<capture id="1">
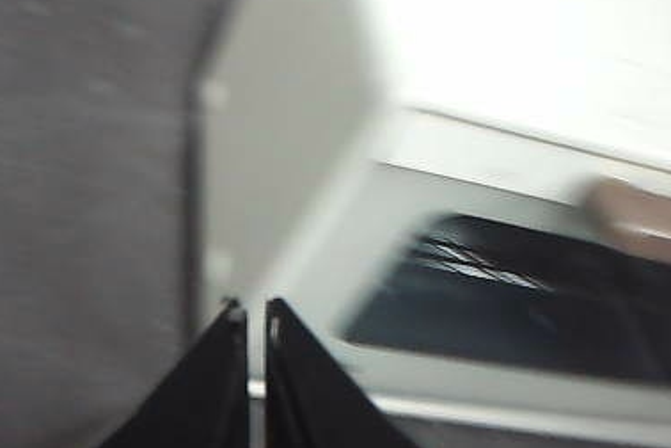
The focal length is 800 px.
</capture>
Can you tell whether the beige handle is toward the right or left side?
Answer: right
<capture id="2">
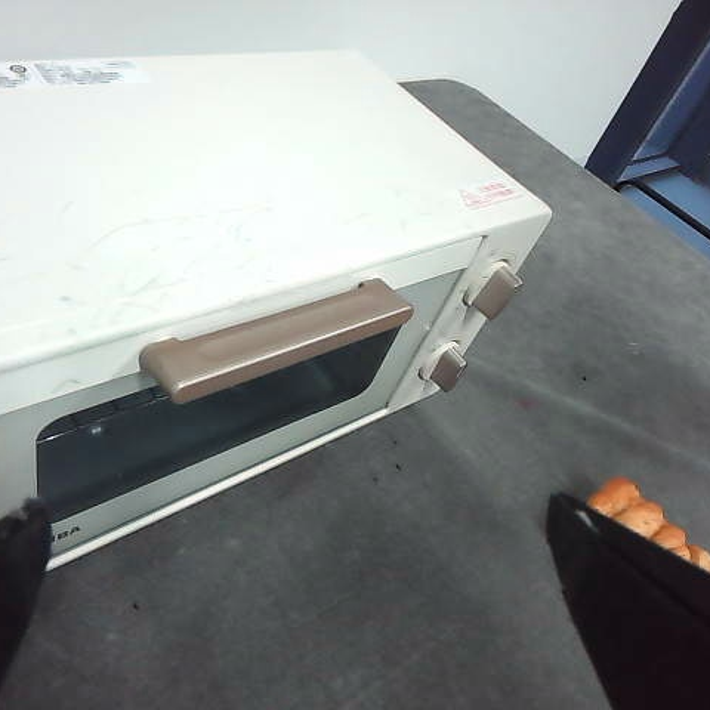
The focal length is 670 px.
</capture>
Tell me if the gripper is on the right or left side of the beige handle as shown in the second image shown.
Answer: right
